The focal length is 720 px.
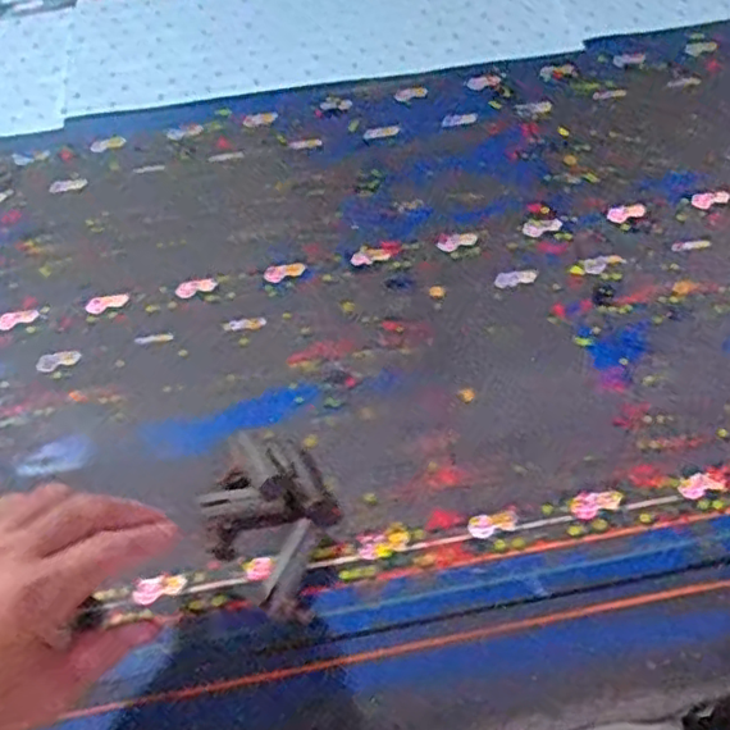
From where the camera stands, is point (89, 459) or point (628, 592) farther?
point (89, 459)

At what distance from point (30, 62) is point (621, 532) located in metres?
0.749

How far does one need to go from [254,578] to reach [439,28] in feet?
1.943

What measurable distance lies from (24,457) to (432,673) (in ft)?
1.095

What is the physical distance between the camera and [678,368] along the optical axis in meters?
0.549

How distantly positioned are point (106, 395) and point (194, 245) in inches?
6.04

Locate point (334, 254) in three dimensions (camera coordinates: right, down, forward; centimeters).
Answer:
(-2.6, -9.6, 62.7)

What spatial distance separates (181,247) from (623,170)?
0.405 meters

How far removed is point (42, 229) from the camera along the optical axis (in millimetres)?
656

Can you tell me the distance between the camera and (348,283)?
23.97 inches

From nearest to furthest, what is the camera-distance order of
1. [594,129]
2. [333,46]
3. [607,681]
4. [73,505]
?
[73,505]
[607,681]
[594,129]
[333,46]

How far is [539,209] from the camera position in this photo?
64.1 centimetres

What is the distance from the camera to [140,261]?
0.628 metres

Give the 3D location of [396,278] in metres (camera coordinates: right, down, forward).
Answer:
(0.027, -0.073, 0.611)

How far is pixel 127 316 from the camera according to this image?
0.606 m

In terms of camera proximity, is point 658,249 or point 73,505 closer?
point 73,505

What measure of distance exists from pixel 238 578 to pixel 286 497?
2.43 inches

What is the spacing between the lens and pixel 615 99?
27.86 inches

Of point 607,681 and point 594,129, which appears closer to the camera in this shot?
point 607,681

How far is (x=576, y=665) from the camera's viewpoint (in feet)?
1.488

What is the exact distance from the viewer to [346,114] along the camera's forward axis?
722 mm

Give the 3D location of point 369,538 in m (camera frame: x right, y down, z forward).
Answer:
(0.003, 0.119, 0.494)

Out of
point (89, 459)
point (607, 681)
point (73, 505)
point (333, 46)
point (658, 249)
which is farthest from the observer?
point (333, 46)
